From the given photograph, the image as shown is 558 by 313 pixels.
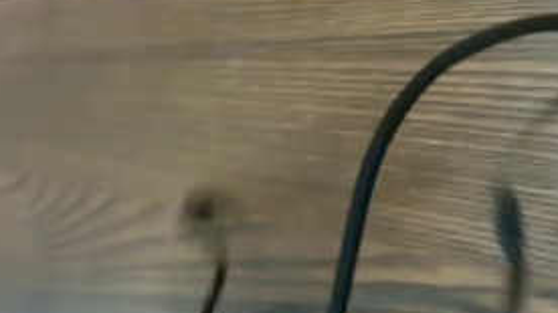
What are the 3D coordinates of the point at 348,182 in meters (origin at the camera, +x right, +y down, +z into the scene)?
(0.032, 0.012, 0.293)

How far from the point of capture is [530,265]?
0.228 meters

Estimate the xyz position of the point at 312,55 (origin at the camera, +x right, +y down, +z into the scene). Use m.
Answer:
(0.017, -0.046, 0.313)

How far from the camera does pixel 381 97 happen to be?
0.283 meters

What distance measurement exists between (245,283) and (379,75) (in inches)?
5.07

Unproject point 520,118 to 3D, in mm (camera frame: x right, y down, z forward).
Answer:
(89, -14, 236)

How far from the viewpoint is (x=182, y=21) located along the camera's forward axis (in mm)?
388

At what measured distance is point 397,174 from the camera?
0.274 meters

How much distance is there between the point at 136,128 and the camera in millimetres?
416

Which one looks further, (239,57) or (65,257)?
(65,257)

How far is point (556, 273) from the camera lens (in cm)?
22.0

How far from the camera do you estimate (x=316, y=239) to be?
30.5 cm

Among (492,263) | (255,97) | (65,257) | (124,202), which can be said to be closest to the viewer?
(492,263)

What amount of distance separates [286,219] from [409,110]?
8.5 cm

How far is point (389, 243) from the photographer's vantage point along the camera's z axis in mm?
275

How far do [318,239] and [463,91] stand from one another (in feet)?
0.320

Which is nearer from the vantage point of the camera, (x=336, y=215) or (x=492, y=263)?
(x=492, y=263)

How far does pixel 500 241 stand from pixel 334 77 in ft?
0.360

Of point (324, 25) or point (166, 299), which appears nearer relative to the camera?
point (324, 25)

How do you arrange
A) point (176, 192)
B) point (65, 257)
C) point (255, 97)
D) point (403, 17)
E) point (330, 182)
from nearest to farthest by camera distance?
1. point (403, 17)
2. point (330, 182)
3. point (255, 97)
4. point (176, 192)
5. point (65, 257)

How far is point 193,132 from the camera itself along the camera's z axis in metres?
0.376

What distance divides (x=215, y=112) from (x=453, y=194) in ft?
0.507

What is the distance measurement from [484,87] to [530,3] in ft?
0.112
